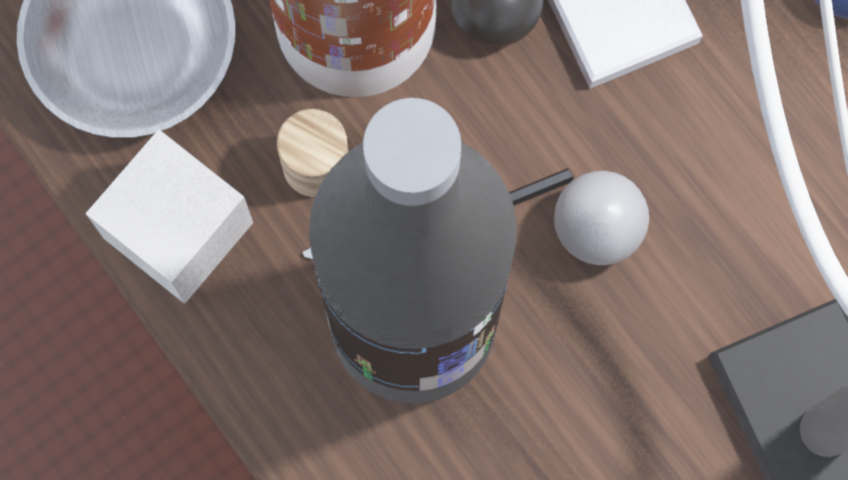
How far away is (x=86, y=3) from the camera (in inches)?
35.75

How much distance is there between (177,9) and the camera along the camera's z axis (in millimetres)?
908

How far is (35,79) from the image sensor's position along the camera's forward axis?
2.895 feet

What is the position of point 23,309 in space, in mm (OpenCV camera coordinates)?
(-330, 57, 1576)

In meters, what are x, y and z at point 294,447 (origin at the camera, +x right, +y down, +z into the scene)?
(-0.059, 0.094, 0.867)

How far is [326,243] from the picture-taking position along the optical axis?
683 mm

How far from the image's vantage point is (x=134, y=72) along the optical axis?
2.958ft

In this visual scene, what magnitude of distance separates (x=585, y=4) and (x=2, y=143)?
2.721 ft

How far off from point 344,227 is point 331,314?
3.55 inches

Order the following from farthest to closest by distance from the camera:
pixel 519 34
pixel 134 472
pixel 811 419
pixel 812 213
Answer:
pixel 134 472 → pixel 519 34 → pixel 811 419 → pixel 812 213

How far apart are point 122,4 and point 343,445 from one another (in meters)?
0.235

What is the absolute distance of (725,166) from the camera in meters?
0.897

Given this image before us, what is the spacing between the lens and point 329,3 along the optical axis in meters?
0.779

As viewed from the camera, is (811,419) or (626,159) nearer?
(811,419)

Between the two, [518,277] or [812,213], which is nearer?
[812,213]

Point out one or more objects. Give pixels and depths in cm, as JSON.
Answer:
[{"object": "cylinder", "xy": [310, 148], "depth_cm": 85.7}, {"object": "block", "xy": [171, 216], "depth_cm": 84.0}]

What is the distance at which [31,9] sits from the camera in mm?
891

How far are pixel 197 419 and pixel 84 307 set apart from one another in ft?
0.436
